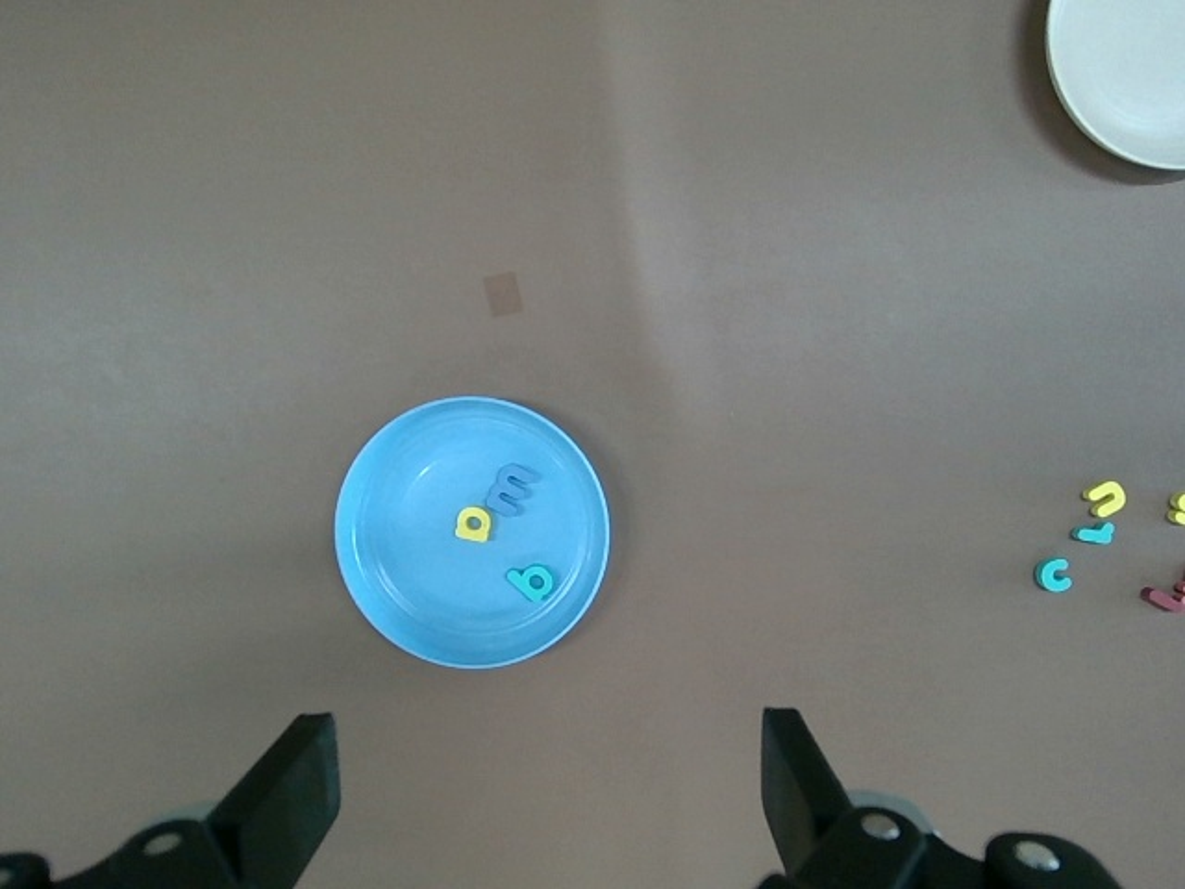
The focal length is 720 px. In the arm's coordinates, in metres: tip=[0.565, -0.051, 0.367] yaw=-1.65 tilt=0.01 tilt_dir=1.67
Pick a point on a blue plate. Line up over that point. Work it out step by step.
Blue plate: at (463, 601)
Spot straight below the gripper: (589, 494)
Error right in the image ~ -0.096 m
Error up in the image ~ -0.082 m
Image right, in the arm's axes = (cos(yaw), sin(yaw)) = (cos(-1.65), sin(-1.65)) = (-0.079, -0.997)
Image up, in the arm's axes = (-sin(yaw), cos(yaw)) = (0.997, -0.079)
Move = error right * image right + error up * image up = -0.096 * (-0.079, -0.997) + (-0.082) * (0.997, -0.079) = (-0.074, 0.102) m
New position = tip + move = (0.565, -0.051) + (-0.074, 0.102) = (0.491, 0.051) m
Distance to move = sqrt((-0.074)**2 + 0.102**2) = 0.126 m
Lined up already (within 0.02 m)? 0.126 >= 0.02, so no
